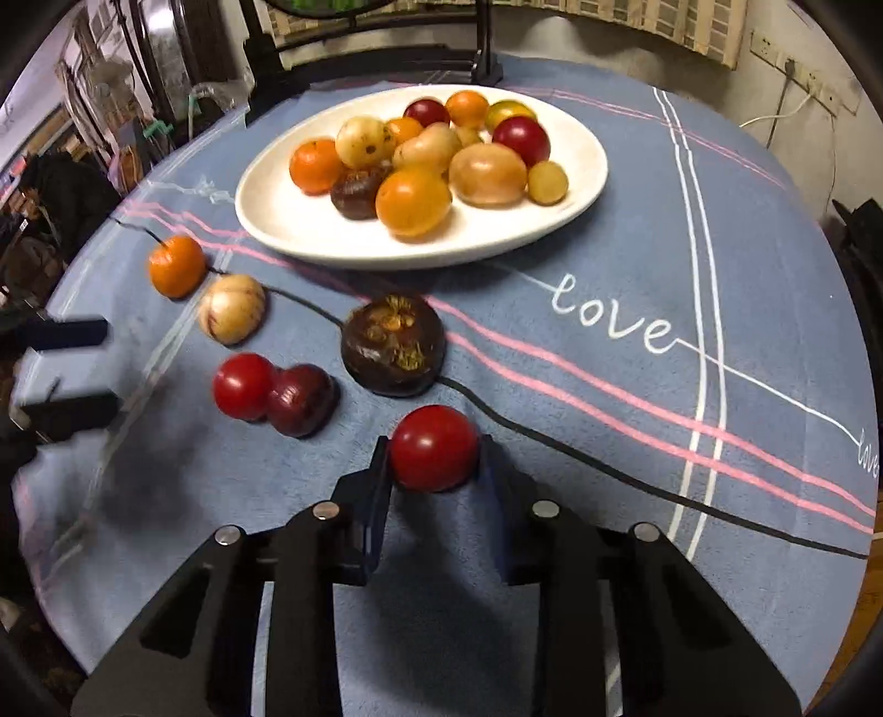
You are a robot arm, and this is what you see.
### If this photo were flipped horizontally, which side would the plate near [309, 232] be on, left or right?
right

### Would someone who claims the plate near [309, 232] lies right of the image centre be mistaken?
yes

